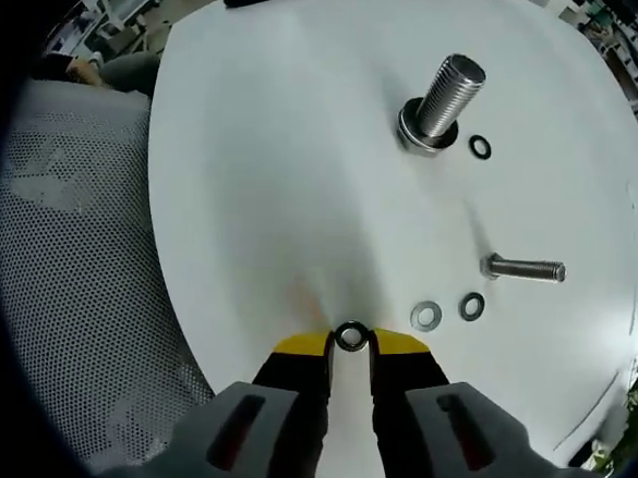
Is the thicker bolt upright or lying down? The thicker bolt is standing upright on its head.
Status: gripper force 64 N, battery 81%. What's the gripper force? The gripper force is 64 N.
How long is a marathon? About 42.2 kilometres.
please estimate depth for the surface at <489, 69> 12.0 centimeters
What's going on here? A gripper with yellow-edged fingertips is holding a small dark ring over a white table. Two metal bolts and several loose rings lie on the table. A grey mesh surface, probably a chair, is on the left.
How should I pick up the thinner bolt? Grip it across the middle of its shaft, closing the fingers on both sides, and lift it straight up.
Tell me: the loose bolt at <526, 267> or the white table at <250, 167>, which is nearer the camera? The loose bolt
